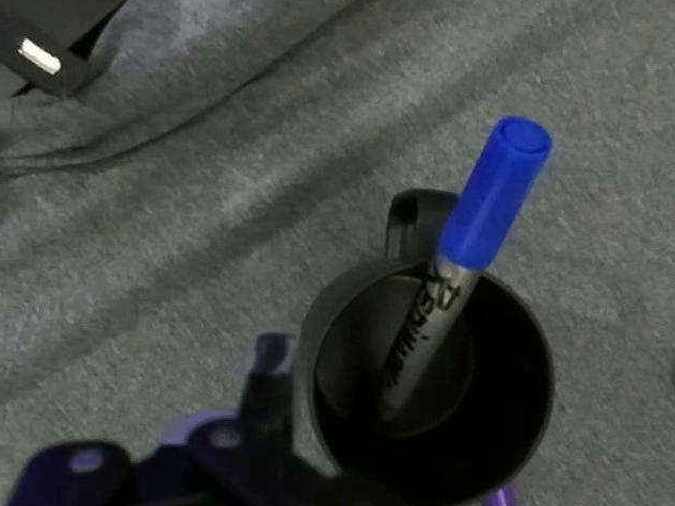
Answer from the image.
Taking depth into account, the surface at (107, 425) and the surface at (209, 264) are 8.5 centimeters apart.
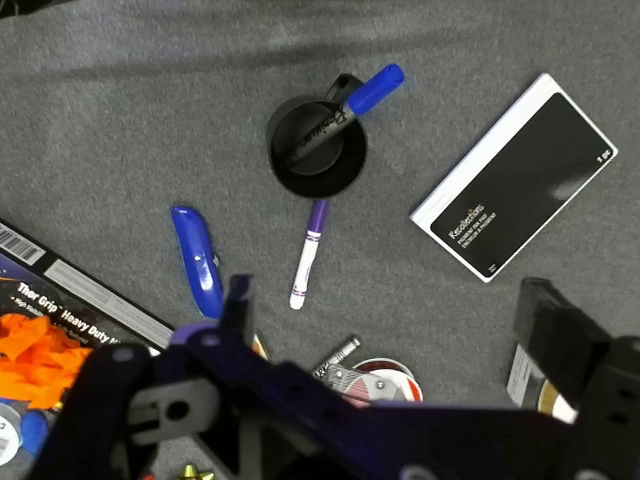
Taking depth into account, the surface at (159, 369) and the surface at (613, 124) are 57.7 centimeters apart.
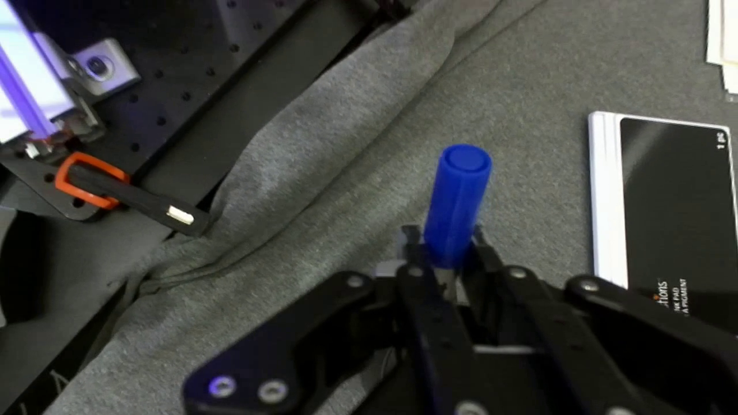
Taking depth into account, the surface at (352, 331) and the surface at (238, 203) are 19.3 centimeters apart.
